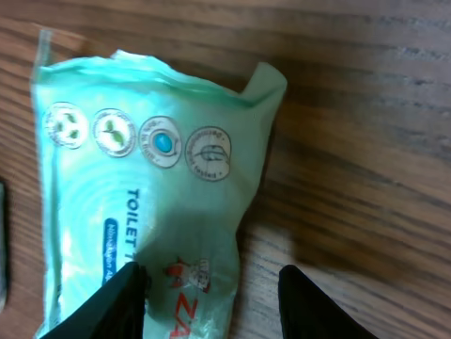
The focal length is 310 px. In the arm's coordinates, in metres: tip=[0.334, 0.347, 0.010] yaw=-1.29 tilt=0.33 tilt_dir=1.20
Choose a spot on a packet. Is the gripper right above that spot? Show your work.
Packet: at (152, 137)
Going straight down, the gripper lands at: (219, 280)
Error right in the image ≈ -0.017 m
Error up in the image ≈ 0.045 m
Image right, in the arm's axes = (cos(yaw), sin(yaw)) = (cos(-1.29), sin(-1.29)) = (0.277, -0.961)
Image up, in the arm's axes = (-sin(yaw), cos(yaw)) = (0.961, 0.277)
Move = error right × image right + error up × image up = -0.017 × (0.277, -0.961) + 0.045 × (0.961, 0.277) = (0.039, 0.029) m
Goal = tip + move = (0.334, 0.347) + (0.039, 0.029) = (0.373, 0.376) m
Length of the move = √(0.039² + 0.029²) = 0.049 m
Lined up (within 0.02 m)? 0.049 ≥ 0.02, so no
